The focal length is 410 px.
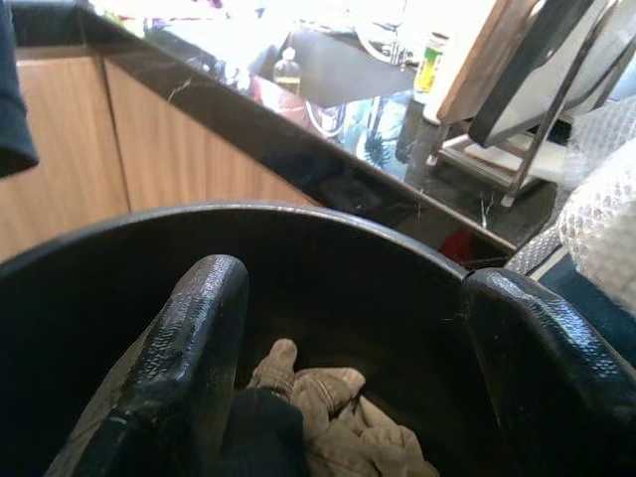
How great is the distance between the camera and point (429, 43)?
2.166ft

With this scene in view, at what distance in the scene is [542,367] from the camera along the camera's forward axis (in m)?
0.068

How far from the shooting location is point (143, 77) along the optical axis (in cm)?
86.1

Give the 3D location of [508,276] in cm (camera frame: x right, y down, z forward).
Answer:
(4.0, 0.8, 8.6)

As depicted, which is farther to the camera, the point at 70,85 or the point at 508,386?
the point at 70,85

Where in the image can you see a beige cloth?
[328,398]

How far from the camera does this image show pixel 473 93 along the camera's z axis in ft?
1.362

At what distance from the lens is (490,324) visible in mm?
87

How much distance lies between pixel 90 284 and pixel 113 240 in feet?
0.105

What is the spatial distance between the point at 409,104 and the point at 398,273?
0.511 metres

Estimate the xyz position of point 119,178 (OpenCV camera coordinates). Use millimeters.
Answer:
(-569, -176, 1148)

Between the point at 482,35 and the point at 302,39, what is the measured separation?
77.2cm

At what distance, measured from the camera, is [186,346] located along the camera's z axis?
0.062 metres

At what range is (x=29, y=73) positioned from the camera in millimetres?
903

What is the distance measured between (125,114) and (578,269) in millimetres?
1020

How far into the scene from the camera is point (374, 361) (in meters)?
0.323

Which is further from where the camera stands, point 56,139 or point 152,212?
point 56,139
